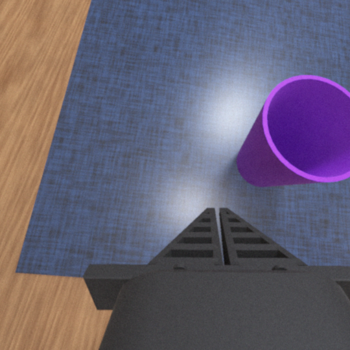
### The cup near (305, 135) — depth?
17.1 cm

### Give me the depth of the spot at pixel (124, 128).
21.9 cm

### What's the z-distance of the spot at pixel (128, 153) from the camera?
21.3 cm

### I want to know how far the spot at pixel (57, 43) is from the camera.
24.3 cm

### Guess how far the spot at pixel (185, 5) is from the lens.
25.7 cm

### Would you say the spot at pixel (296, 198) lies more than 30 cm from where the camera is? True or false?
False

